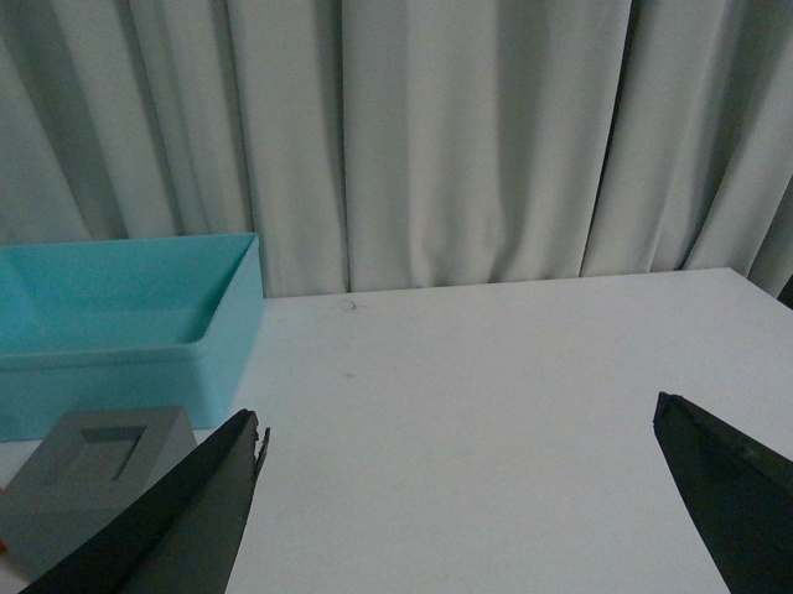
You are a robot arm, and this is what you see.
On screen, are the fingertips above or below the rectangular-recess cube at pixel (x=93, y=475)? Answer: above
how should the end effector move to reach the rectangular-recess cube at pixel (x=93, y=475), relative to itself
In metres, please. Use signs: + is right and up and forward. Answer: (-0.212, -0.196, 0.149)
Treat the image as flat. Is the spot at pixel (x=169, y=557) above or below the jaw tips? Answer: below
